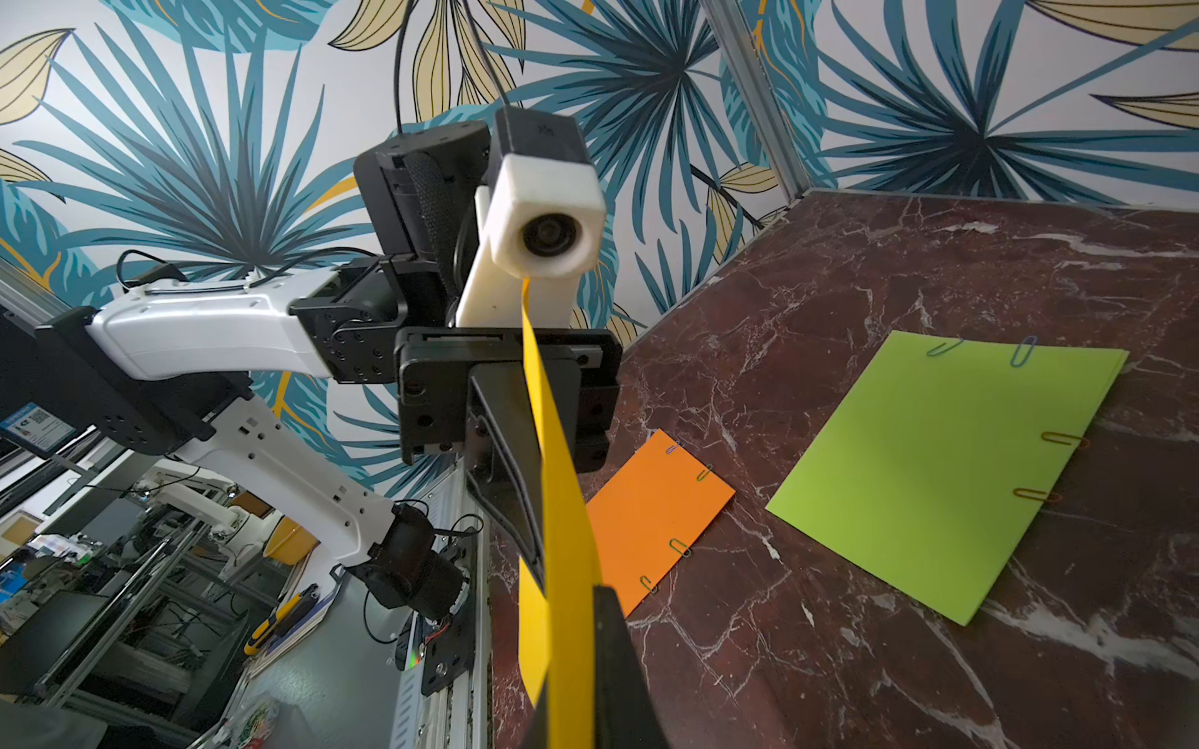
(1) What is the length of the lime green document at its widest or tallest, whichever is longer, in centimeters?
Solution: The estimate for the length of the lime green document is 20.9 cm.
(2) Could you estimate how far the lime green document is from the camera, in centimeters?
Solution: The lime green document sits 32.1 cm from the camera.
